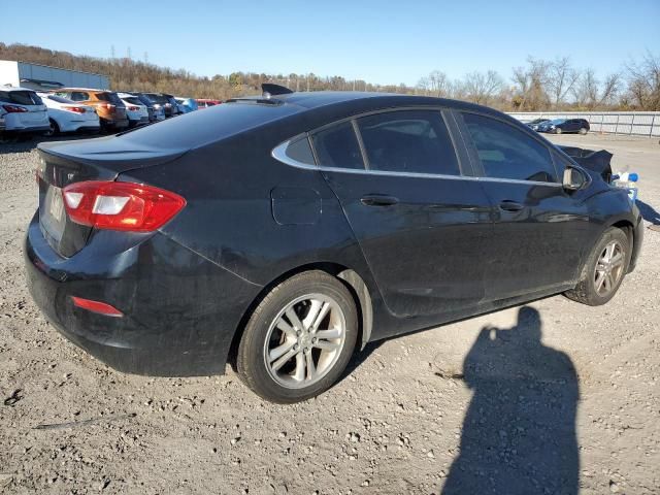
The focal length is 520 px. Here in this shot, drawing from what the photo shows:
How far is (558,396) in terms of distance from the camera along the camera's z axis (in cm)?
301

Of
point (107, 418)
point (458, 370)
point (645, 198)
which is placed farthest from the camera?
point (645, 198)

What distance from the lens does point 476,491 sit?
2250mm

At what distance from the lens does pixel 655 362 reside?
11.4ft

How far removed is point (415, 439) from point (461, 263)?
115cm

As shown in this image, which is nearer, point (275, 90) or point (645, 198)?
point (275, 90)

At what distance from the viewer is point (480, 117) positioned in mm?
3510

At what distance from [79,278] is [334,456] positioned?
1.43 metres

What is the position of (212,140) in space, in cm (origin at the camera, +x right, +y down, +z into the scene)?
(-58, -53, 258)

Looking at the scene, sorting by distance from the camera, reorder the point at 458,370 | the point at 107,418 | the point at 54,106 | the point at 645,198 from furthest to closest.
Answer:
the point at 54,106 → the point at 645,198 → the point at 458,370 → the point at 107,418

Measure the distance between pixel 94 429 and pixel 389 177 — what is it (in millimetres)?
2006

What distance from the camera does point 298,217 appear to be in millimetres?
2562

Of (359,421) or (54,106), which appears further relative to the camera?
(54,106)

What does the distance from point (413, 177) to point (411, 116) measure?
44cm

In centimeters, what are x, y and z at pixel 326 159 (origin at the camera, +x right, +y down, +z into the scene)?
(-2, -47, 276)

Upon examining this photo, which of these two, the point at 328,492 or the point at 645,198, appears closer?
the point at 328,492

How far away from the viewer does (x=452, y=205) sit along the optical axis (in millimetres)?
3139

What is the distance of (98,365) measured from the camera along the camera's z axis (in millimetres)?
3109

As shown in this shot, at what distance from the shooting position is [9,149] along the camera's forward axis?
14.0m

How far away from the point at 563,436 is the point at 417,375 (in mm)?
864

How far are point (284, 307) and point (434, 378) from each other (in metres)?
1.14

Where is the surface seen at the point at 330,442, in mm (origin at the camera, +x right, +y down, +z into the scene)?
(3, 960, 2547)

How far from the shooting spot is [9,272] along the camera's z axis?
446 cm
